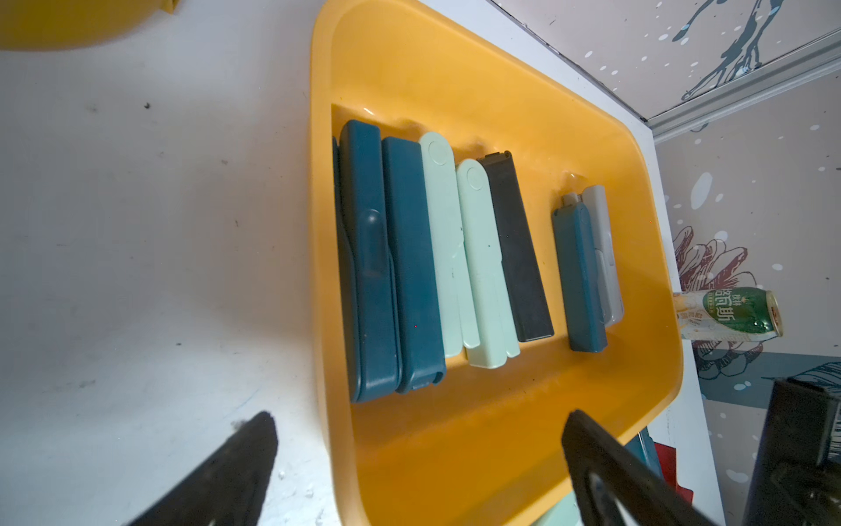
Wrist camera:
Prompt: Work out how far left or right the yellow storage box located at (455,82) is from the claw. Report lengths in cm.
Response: Right 2.5 cm

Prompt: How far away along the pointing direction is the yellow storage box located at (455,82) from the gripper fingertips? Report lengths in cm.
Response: 16.5 cm

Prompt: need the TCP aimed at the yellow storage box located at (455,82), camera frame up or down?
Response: Up

